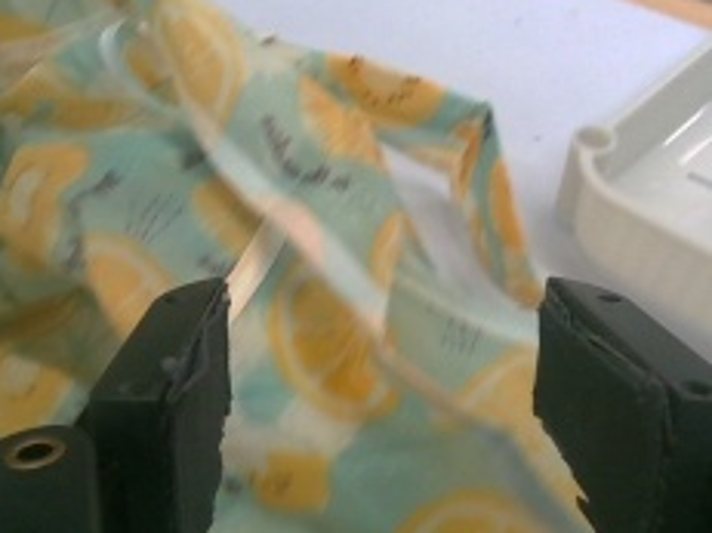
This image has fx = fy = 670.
> Using depth, how far is the spot at pixel (32, 466) from the spot at pixel (192, 72)?
About 15.8 centimeters
> Guess how far the spot at pixel (32, 466) is from the lens.
About 6.3 centimeters
> The spot at pixel (118, 244) is it farther from camera than the spot at pixel (633, 281)? (yes/no)
No
> Estimate how far from the lens the spot at pixel (192, 72) is.
About 20.0 centimeters
> How far from the camera would you say the spot at pixel (497, 251) is?
About 25.0 centimeters
> Compare the spot at pixel (602, 278) with the spot at pixel (365, 44): which one is closer to the camera?
The spot at pixel (602, 278)
